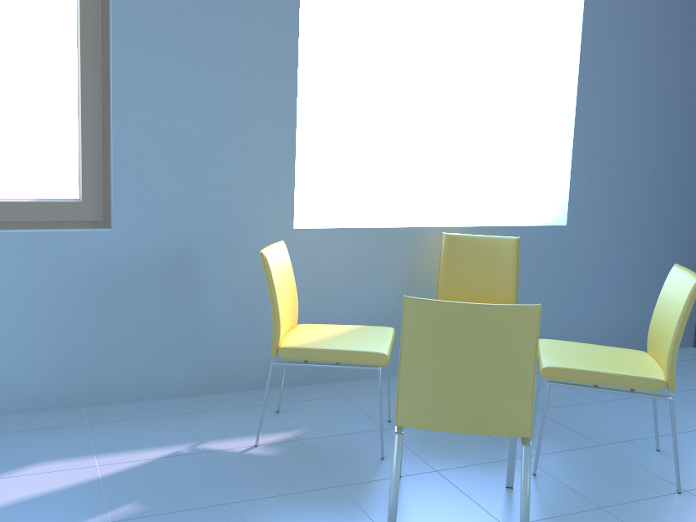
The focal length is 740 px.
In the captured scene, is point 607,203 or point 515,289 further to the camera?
point 607,203

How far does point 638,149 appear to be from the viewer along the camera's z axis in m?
3.92

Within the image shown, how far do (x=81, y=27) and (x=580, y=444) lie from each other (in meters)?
2.46

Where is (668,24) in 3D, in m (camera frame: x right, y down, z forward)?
(1.66, -1.23, 3.87)

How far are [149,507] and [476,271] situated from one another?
69.9 inches

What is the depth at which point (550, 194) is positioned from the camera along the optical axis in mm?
3910

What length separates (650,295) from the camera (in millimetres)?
4113

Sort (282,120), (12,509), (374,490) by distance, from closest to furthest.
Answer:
(12,509), (374,490), (282,120)

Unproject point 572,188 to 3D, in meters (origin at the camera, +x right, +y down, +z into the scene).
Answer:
(1.14, -0.37, 3.78)

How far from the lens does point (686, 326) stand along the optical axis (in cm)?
427

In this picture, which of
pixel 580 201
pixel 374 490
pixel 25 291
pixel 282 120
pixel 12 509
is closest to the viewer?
pixel 12 509

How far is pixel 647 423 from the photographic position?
3.06 meters

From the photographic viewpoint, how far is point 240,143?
3.05 meters

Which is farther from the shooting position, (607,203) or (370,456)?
(607,203)

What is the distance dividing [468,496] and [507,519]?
16cm

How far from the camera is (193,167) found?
2.98 m

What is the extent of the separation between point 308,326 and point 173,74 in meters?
1.13

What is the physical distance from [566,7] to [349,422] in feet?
7.72

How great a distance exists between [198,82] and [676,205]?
8.80 feet

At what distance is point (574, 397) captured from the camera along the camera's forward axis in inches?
131

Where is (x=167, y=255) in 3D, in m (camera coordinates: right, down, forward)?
(-0.74, -0.02, 3.00)

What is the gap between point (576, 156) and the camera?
148 inches
